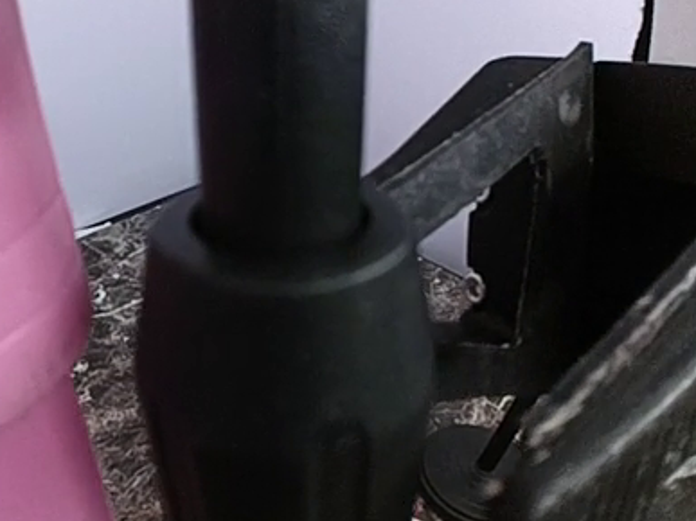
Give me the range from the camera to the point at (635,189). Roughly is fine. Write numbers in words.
one hundred twelve millimetres
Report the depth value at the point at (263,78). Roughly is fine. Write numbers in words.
thirty-five millimetres
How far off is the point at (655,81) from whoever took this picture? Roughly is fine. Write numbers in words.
ninety-eight millimetres
